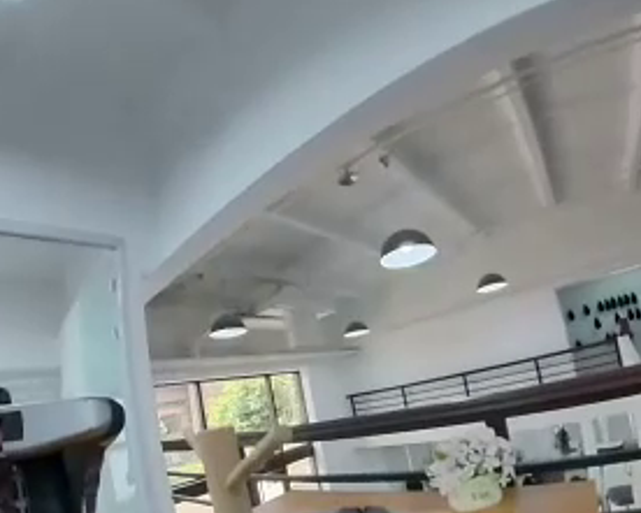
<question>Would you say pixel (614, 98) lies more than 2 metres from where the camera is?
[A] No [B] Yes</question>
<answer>B</answer>
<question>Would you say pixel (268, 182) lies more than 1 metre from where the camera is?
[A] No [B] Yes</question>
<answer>B</answer>
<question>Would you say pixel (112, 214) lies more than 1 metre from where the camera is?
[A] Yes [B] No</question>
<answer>A</answer>
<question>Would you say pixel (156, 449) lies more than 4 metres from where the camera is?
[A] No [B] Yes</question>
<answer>A</answer>
